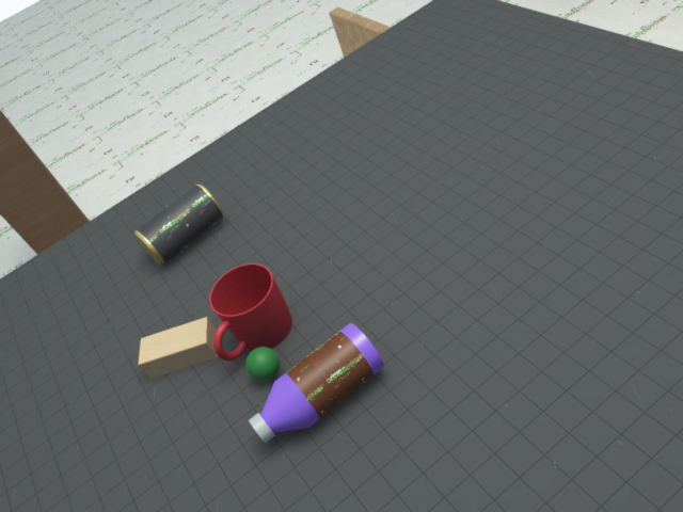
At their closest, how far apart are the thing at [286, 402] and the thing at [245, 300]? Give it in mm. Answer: 75 mm
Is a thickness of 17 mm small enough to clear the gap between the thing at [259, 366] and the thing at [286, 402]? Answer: yep
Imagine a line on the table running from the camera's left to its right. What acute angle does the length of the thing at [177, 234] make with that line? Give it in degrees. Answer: 43 deg
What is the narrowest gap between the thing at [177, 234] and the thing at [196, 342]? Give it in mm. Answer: 146 mm
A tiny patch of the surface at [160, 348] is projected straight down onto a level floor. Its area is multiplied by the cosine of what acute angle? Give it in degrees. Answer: 0 deg
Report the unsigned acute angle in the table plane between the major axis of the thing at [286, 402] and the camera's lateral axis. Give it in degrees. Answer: 35 deg
